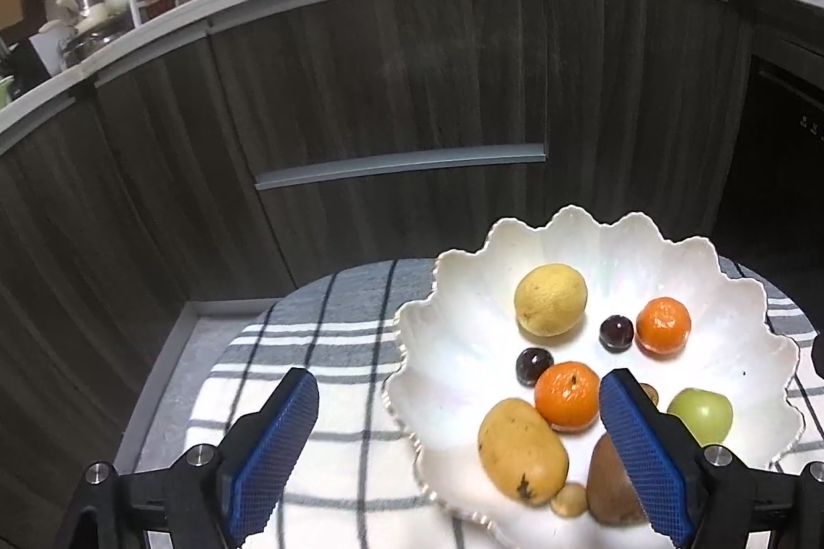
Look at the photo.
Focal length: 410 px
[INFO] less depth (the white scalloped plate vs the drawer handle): The white scalloped plate.
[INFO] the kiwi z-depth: 7.4 inches.
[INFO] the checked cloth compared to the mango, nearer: The mango.
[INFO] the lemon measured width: 2.3 inches.
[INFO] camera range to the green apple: 8.2 inches.
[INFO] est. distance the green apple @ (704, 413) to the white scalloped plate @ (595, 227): 7.4 inches.
